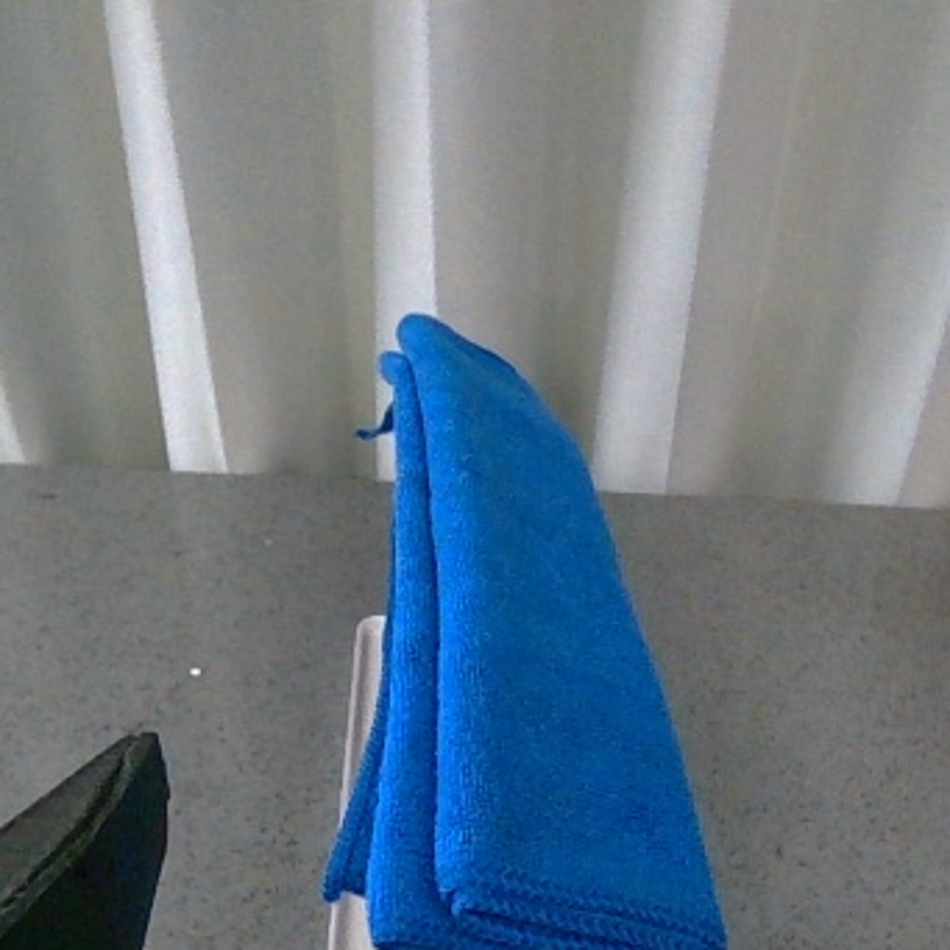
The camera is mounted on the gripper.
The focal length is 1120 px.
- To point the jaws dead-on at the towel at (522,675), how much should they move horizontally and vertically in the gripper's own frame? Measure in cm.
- 0.4 centimeters left, 12.7 centimeters down
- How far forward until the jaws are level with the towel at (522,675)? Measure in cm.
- approximately 18.9 centimeters
